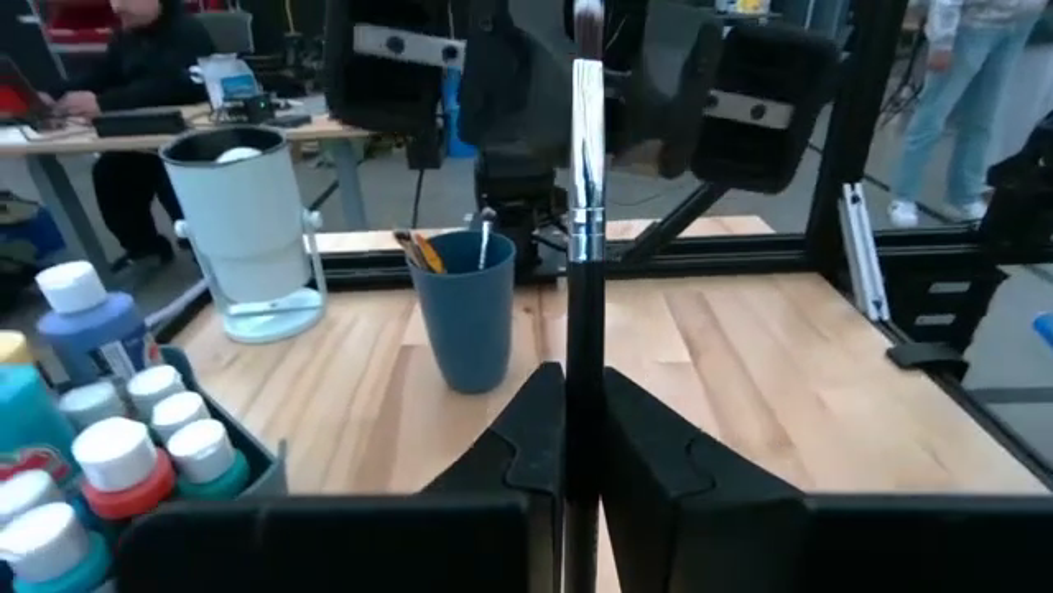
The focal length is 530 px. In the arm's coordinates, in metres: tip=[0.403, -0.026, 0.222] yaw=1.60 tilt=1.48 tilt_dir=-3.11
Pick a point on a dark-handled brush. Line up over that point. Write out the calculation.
Dark-handled brush: pixel (581, 247)
Where the gripper would land: (580, 394)
Gap right in the image ≈ -0.001 m
Gap up in the image ≈ -0.003 m
Image right, in the arm's axes = (cos(yaw), sin(yaw)) = (cos(1.60), sin(1.60)) = (-0.029, 1.000)
Image up, in the arm's axes = (-sin(yaw), cos(yaw)) = (-1.000, -0.029)
Move = gap right * image right + gap up * image up = -0.001 * (-0.029, 1.000) + (-0.003) * (-1.000, -0.029) = (0.003, -0.001) m
Goal = tip + move = (0.403, -0.026) + (0.003, -0.001) = (0.406, -0.027) m
Length of the move = sqrt(0.003^2 + (-0.001)^2) = 0.003 m
Lined up before the move (within 0.02 m)? 0.003 < 0.02, so yes
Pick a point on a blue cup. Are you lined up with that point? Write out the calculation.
Blue cup: pixel (466, 313)
Where the gripper would land: (580, 394)
Gap right in the image ≈ -0.063 m
Gap up in the image ≈ 0.273 m
Image right, in the arm's axes = (cos(yaw), sin(yaw)) = (cos(1.60), sin(1.60)) = (-0.029, 1.000)
Image up, in the arm's axes = (-sin(yaw), cos(yaw)) = (-1.000, -0.029)
Move = gap right * image right + gap up * image up = -0.063 * (-0.029, 1.000) + 0.273 * (-1.000, -0.029) = (-0.271, -0.071) m
Goal = tip + move = (0.403, -0.026) + (-0.271, -0.071) = (0.132, -0.097) m
Length of the move = sqrt((-0.271)^2 + (-0.071)^2) = 0.280 m
Lined up (within 0.02 m)? 0.280 >= 0.02, so no
